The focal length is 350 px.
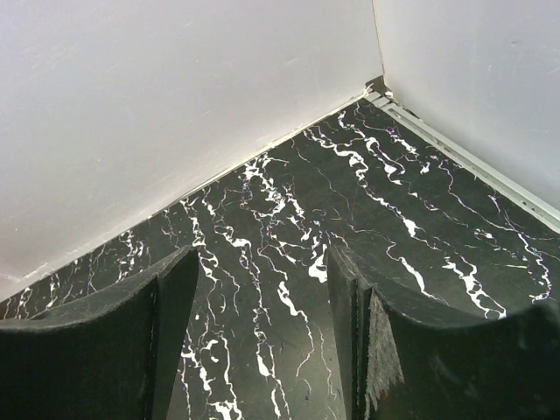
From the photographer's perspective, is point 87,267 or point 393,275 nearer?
point 393,275

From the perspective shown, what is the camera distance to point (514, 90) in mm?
387

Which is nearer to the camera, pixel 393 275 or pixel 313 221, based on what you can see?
pixel 393 275

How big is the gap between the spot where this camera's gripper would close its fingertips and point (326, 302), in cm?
27.3

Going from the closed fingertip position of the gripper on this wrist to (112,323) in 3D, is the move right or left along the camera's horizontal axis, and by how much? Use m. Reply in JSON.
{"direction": "left", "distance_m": 0.026}

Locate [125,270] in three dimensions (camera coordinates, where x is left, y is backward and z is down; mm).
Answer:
(256, -566, 95)

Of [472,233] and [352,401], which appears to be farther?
[472,233]

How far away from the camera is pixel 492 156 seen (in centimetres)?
46.5

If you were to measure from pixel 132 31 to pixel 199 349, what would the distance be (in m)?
0.450

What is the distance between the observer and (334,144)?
22.88 inches

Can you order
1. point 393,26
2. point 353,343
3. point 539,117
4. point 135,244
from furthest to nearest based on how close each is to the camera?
point 135,244
point 393,26
point 539,117
point 353,343

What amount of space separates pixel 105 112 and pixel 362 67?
0.458 metres

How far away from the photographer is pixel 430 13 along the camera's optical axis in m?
0.451

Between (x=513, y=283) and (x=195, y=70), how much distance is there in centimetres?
51.9

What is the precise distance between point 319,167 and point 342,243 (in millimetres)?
161

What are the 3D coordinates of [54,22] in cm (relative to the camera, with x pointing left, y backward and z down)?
(30.4, -45.8, -25.7)

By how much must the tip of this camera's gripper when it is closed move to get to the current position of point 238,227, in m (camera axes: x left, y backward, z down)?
(0.057, -0.385, 0.006)

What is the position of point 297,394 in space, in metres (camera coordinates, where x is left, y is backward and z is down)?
(-0.017, -0.346, 0.183)

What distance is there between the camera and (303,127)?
2.125ft

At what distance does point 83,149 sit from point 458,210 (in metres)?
0.569

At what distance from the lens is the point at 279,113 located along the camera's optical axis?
64.2 cm

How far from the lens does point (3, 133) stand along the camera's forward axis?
512mm

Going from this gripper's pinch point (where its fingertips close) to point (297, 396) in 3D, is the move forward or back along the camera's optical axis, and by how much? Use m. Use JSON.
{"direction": "forward", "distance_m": 0.195}

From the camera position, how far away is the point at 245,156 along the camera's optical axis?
2.139ft

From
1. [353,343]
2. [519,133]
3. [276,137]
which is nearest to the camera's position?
[353,343]

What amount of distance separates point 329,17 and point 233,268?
0.436m

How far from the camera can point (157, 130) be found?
1.920ft
